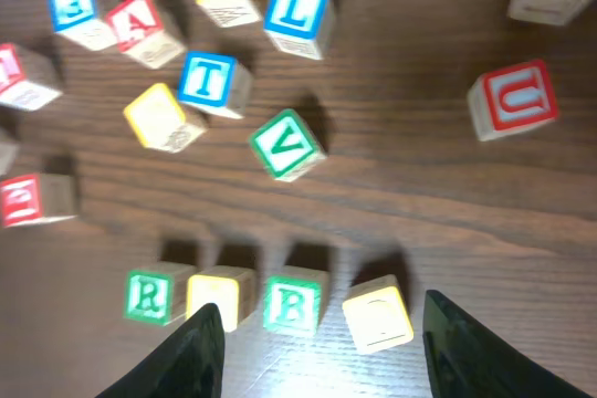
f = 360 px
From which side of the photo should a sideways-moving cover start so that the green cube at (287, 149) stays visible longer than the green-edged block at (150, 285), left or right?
left

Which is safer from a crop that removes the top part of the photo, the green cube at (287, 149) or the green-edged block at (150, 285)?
the green-edged block

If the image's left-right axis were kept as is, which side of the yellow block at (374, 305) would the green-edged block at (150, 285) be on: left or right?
left

